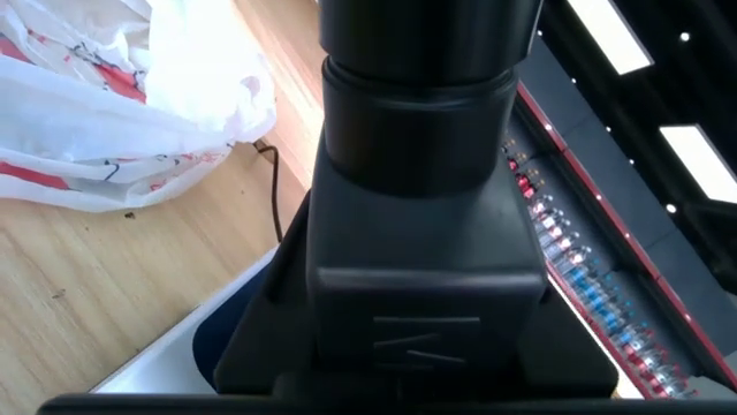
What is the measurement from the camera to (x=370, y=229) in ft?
0.205

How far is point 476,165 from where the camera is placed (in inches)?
2.62

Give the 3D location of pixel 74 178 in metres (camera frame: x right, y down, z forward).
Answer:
(-0.136, -0.014, 0.174)

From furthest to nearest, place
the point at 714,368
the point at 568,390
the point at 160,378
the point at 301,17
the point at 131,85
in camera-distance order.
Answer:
the point at 714,368 > the point at 301,17 > the point at 131,85 > the point at 160,378 > the point at 568,390

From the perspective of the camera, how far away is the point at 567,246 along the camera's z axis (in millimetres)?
2043

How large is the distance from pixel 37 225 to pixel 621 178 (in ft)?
8.372

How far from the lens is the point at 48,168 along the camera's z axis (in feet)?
0.536

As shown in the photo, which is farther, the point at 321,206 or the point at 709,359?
the point at 709,359

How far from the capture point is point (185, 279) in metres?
0.218

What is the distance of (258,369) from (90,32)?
1.182 ft

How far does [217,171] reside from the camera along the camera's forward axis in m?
0.339

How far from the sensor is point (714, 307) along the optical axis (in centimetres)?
208.7

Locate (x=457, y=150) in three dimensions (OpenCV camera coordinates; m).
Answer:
(0.015, -0.010, 0.063)

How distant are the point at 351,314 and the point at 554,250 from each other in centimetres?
224.3

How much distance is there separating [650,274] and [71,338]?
2427 millimetres

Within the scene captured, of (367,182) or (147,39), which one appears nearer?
(367,182)

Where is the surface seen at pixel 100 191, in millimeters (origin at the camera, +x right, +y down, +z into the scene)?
(-132, -8, 185)

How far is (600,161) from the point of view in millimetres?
2139

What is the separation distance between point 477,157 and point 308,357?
47 mm

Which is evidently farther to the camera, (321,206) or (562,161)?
(562,161)

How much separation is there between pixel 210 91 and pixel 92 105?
0.474ft

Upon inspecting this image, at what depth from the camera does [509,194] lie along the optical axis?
69 mm

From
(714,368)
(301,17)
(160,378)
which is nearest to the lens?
(160,378)
